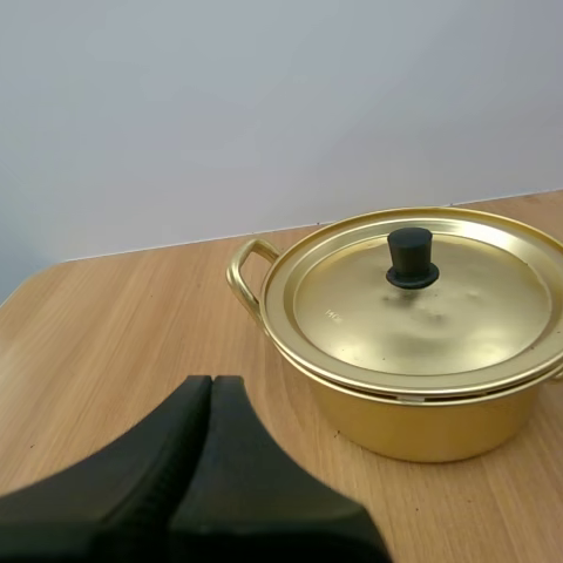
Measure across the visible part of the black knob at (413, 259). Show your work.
Physical size ~ 3.2 cm
Edges: (413, 228), (413, 289)
Size in pixels = 289 - 228 = 61 px
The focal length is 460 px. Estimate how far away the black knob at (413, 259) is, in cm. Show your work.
Depth = focal length * physical size / size in pixels = 460 * 3.2 / 61 = 24.1 cm
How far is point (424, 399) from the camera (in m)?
0.183
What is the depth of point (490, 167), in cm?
44.4
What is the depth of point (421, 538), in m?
0.202
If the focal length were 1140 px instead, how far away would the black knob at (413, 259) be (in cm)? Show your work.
Depth = focal length * physical size / size in pixels = 1140 * 3.2 / 61 = 59.8 cm
